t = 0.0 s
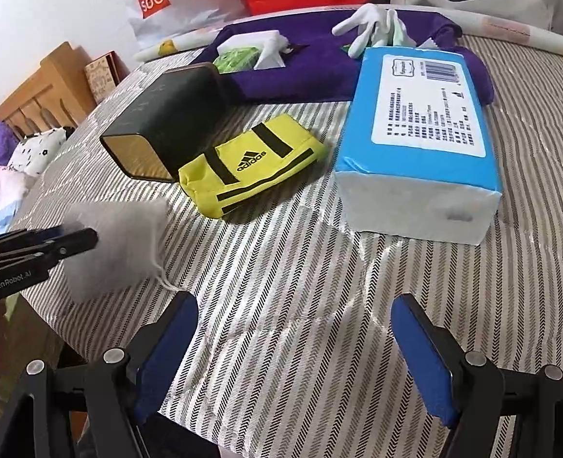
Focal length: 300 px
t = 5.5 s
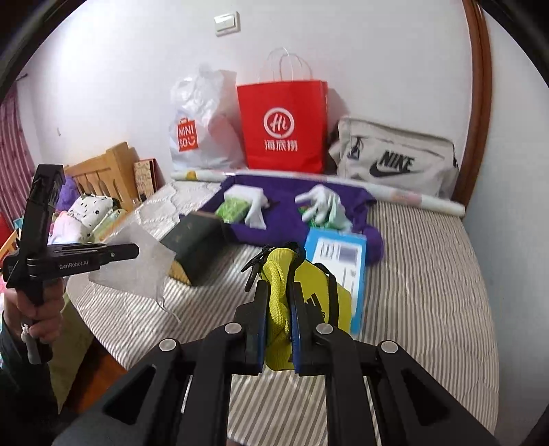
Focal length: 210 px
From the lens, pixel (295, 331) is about 7.9 centimeters away.
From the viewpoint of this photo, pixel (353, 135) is 47.8 centimeters away.
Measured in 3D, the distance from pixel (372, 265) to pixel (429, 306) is 12.5 centimeters.
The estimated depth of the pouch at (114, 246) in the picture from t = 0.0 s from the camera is 21.4 centimeters.
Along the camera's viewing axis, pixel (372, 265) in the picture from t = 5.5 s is 33.3 centimeters out.
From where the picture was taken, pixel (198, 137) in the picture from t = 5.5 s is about 53.0 centimeters away.
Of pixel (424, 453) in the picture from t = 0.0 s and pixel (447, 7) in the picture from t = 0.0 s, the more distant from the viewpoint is pixel (447, 7) in the picture from t = 0.0 s.
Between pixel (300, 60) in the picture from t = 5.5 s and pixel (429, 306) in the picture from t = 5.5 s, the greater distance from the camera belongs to pixel (300, 60) in the picture from t = 5.5 s.
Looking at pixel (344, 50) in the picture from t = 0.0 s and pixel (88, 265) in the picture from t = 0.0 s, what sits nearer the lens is pixel (88, 265) in the picture from t = 0.0 s.
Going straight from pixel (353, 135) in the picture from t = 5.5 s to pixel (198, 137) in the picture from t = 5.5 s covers 42.4 centimeters.
